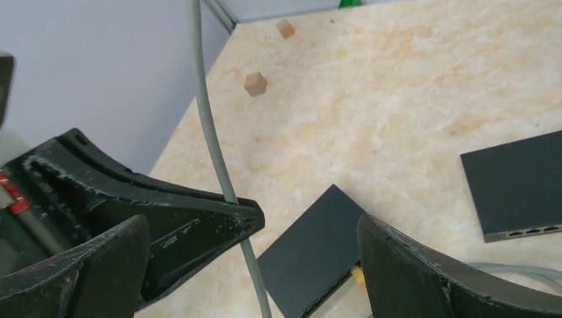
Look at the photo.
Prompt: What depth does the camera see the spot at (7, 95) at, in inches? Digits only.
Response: 7

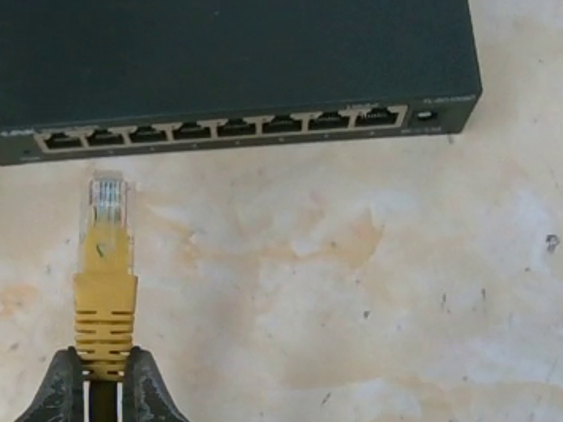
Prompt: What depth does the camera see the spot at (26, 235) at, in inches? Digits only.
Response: 9

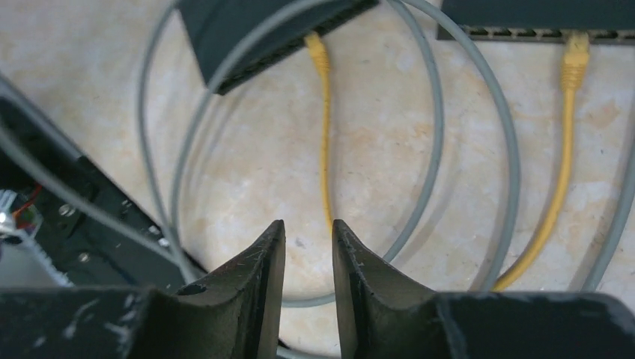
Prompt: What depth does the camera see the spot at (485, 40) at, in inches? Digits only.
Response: 9

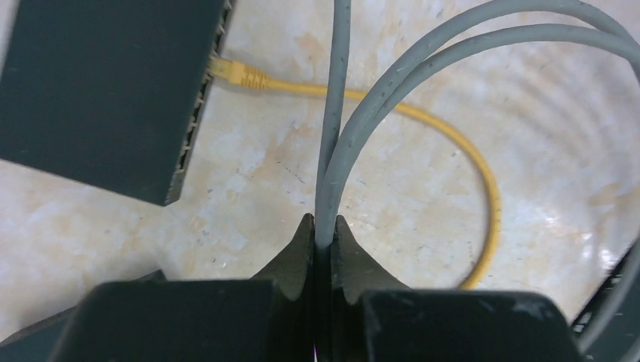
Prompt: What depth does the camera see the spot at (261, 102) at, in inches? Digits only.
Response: 8

